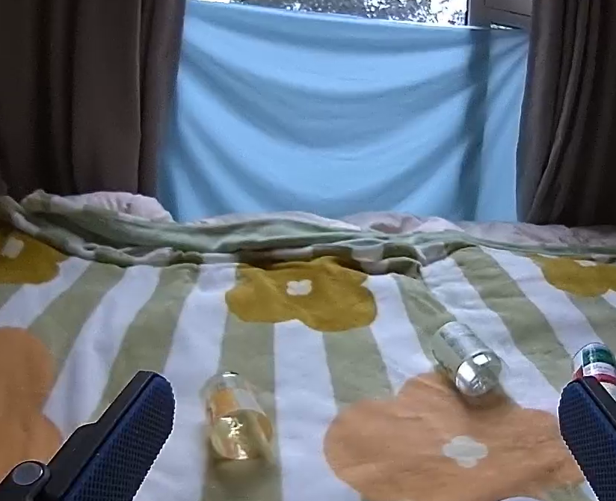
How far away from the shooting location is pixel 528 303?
690 mm

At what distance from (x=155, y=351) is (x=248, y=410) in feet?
0.71

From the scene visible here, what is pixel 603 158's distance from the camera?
114.4 cm

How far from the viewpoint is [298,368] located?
574 millimetres

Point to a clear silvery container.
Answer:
(467, 361)

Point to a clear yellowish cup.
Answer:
(237, 417)

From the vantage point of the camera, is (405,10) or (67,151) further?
(405,10)

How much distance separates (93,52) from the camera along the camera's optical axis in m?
0.95

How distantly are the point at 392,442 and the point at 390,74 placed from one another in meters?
1.05

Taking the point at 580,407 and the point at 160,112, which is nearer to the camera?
the point at 580,407

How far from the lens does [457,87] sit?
49.62 inches

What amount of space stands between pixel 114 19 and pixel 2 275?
0.64 metres

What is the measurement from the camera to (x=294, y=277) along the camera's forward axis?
0.80 m

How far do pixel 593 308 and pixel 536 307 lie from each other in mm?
109

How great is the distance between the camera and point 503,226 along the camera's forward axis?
3.753 ft

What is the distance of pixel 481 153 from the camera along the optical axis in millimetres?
1341

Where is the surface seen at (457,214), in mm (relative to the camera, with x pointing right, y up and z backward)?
(467, 113, -1397)

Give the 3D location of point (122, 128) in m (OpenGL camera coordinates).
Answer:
(-0.455, 0.292, -1.033)

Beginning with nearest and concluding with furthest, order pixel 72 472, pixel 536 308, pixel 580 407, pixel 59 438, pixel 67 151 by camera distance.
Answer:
pixel 72 472, pixel 580 407, pixel 59 438, pixel 536 308, pixel 67 151
